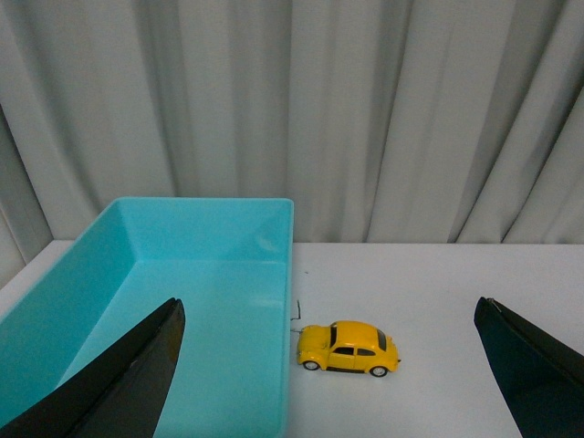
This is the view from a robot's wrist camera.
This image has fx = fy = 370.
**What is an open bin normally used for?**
An open bin is normally used for holding or storing things.

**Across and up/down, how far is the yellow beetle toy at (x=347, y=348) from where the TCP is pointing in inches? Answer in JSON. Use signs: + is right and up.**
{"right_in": 1.9, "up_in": -8.7}

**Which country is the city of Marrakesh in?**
Marrakesh is in Morocco.

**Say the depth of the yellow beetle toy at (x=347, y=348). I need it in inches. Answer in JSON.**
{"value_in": 14.3}

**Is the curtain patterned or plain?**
The curtain is plain, with soft vertical folds.

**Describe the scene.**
A small yellow toy car sits on a white surface next to a large open turquoise bin. A pale grey curtain hangs behind them, and two dark gripper fingers reach in from the sides.

